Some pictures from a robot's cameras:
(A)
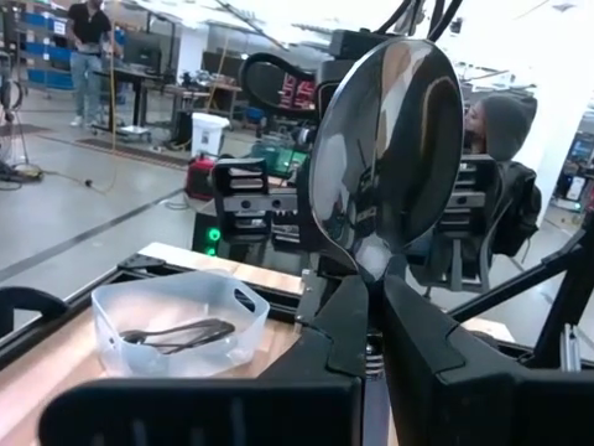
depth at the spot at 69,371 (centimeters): 49.7
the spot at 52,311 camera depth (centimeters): 56.2
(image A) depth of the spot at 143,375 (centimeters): 46.9
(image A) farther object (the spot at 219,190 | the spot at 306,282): spot at 306,282
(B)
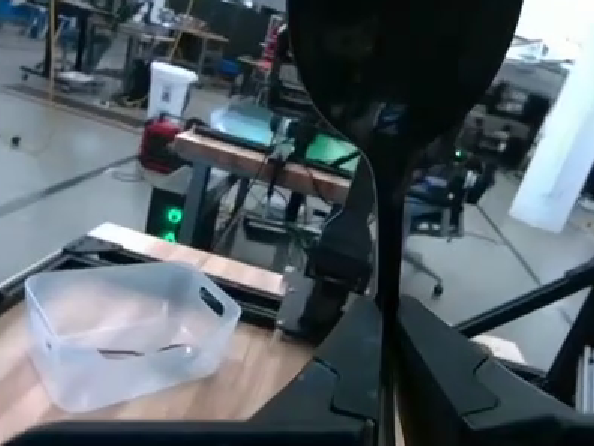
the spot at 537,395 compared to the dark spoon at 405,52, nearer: spot at 537,395
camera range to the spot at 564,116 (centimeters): 461.0
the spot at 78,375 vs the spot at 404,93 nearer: spot at 404,93
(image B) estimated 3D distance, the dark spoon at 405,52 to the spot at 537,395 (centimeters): 6.6
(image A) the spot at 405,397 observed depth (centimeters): 7.1
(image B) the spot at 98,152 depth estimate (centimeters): 409.2
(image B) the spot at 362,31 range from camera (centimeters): 9.3
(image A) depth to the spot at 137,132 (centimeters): 537.5
